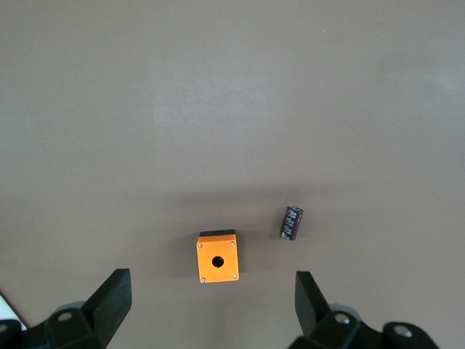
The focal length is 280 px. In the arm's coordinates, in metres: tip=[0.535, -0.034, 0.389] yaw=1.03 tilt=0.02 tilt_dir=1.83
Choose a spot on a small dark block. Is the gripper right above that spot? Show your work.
Small dark block: pixel (291, 222)
Going straight down, the gripper lands at: (223, 186)
Gap right in the image ~ 0.129 m
Gap up in the image ~ -0.069 m
Image right, in the arm's axes = (cos(yaw), sin(yaw)) = (cos(1.03), sin(1.03)) = (0.515, 0.857)
Image up, in the arm's axes = (-sin(yaw), cos(yaw)) = (-0.857, 0.515)
Move = gap right * image right + gap up * image up = 0.129 * (0.515, 0.857) + (-0.069) * (-0.857, 0.515) = (0.126, 0.075) m
Target = tip + move = (0.535, -0.034) + (0.126, 0.075) = (0.661, 0.041) m
Length of the move = sqrt(0.126**2 + 0.075**2) = 0.147 m
Lined up (within 0.02 m)? 0.147 >= 0.02, so no
